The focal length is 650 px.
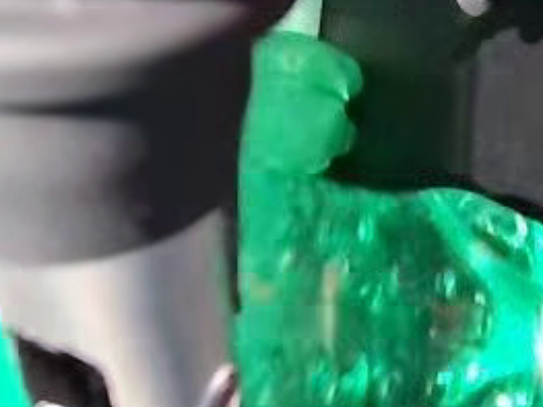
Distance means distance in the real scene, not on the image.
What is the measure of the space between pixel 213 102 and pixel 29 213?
0.02 metres

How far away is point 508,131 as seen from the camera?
197 millimetres

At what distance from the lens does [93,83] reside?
58 mm

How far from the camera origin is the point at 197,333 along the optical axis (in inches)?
3.29

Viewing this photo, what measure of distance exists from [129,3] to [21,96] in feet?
0.04

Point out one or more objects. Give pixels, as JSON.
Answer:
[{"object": "bottle", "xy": [416, 337]}]

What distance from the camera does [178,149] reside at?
0.07m

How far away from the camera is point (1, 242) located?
0.237ft

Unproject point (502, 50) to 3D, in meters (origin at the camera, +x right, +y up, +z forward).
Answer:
(0.077, 0.051, 0.205)

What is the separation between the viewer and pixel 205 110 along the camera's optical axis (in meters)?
0.07

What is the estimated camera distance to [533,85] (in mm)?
192

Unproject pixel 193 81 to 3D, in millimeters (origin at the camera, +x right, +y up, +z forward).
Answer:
(-7, 11, 62)

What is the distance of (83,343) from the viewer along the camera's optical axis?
8.0 cm
